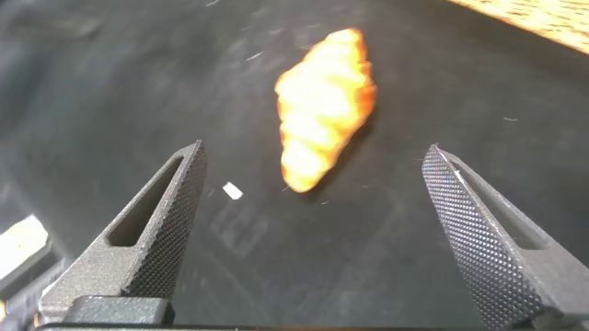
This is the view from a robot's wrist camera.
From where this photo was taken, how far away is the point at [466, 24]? Depth: 266 mm.
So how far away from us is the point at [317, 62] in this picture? Estimated at 260 mm.
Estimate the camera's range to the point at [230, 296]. The depth is 288 mm.
